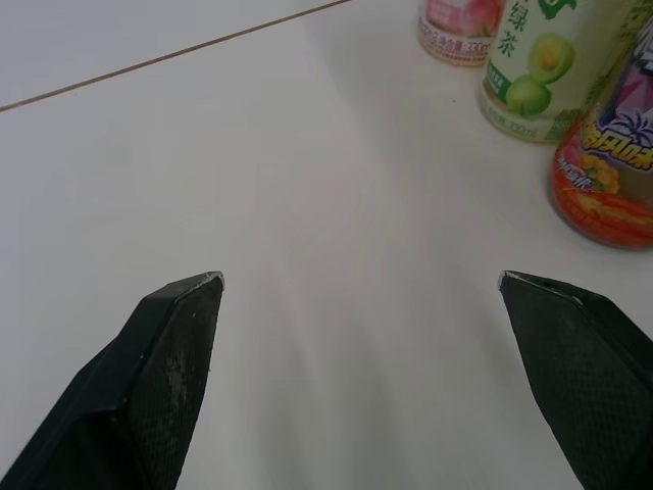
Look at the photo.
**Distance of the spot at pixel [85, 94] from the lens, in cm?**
~22.9 centimeters

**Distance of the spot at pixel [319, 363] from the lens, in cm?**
~15.0 centimeters

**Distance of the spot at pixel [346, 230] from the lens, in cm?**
~17.6 centimeters

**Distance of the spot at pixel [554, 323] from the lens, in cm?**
~7.9 centimeters

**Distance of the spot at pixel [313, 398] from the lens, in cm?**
~14.4 centimeters

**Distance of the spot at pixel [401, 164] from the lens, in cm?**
~19.3 centimeters

